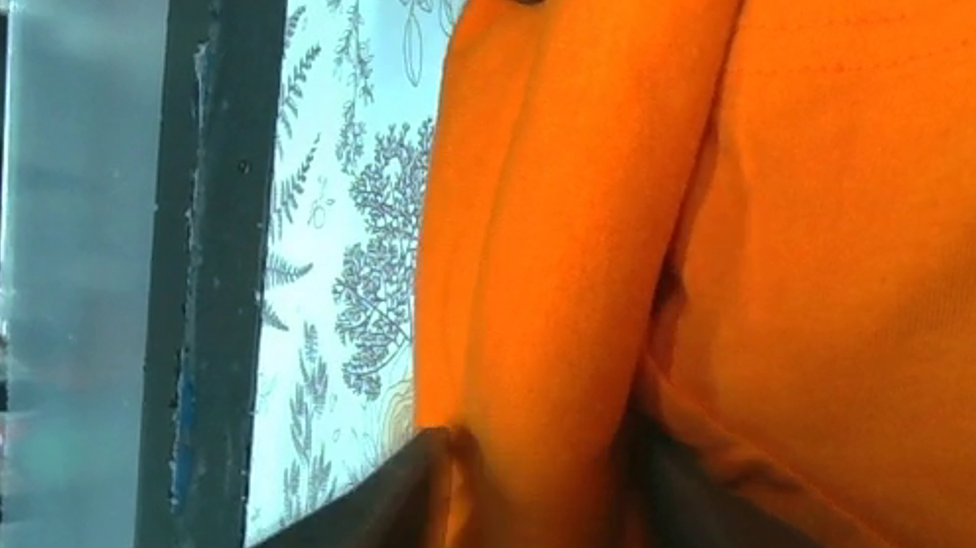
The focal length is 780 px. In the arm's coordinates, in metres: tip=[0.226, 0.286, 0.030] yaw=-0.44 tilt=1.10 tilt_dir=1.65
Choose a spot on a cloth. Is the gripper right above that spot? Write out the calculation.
Cloth: pixel (811, 182)
Spot straight below the gripper: (586, 442)
Offset right in the picture ≈ 0.052 m
Offset up in the picture ≈ 0.044 m
Picture right, in the arm's axes = (cos(yaw), sin(yaw)) = (cos(-0.44), sin(-0.44)) = (0.905, -0.426)
Picture up, in the arm's axes = (-sin(yaw), cos(yaw)) = (0.426, 0.905)
Move = offset right · picture right + offset up · picture up = 0.052 · (0.905, -0.426) + 0.044 · (0.426, 0.905) = (0.066, 0.018) m
Target = tip + move = (0.226, 0.286) + (0.066, 0.018) = (0.292, 0.304) m
Distance to move = √(0.066² + 0.018²) = 0.068 m
Lined up (within 0.02 m)? 0.068 ≥ 0.02, so no
